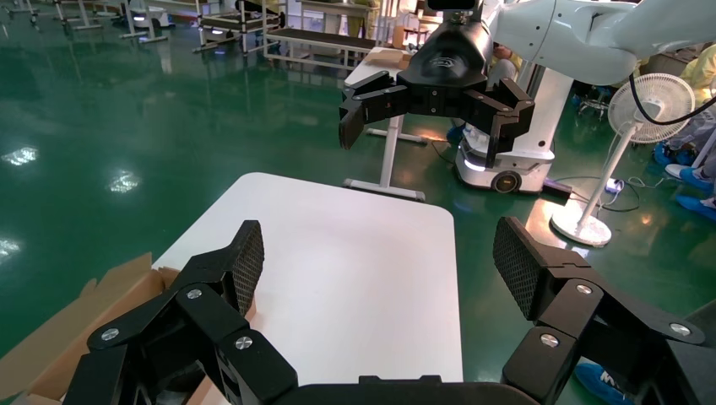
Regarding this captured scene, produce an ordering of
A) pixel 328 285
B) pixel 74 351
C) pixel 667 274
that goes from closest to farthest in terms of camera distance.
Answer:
pixel 74 351 < pixel 328 285 < pixel 667 274

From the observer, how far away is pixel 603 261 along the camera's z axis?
224.6cm

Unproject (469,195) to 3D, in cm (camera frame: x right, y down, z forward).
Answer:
(82.8, -8.7, 274.6)

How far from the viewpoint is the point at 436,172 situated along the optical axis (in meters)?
3.033

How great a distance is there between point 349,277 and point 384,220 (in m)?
0.237

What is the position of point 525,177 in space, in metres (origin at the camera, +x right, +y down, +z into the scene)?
(1.194, -0.210, 2.627)

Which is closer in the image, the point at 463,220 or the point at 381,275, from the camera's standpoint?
the point at 381,275

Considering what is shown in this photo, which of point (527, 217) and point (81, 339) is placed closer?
point (81, 339)

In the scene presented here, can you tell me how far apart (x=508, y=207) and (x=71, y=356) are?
2.598 m

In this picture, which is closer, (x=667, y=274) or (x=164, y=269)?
(x=164, y=269)

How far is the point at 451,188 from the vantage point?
2828mm

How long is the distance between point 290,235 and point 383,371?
39.9 cm

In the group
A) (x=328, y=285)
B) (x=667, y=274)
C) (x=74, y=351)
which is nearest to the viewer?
(x=74, y=351)

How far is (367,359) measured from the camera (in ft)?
1.991

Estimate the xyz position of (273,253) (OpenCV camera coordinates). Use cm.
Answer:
(-18.8, 10.3, 81.3)

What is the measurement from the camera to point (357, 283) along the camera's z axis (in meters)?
0.757

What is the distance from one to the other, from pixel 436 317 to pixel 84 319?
23.27 inches

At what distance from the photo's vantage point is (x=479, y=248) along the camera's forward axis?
7.244ft

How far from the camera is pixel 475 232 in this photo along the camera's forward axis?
2.354 meters

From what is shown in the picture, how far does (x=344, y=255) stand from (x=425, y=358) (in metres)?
0.294

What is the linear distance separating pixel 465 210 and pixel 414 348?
6.737 ft

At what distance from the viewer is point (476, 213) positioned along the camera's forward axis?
2.539 m

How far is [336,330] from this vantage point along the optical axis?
0.654 metres
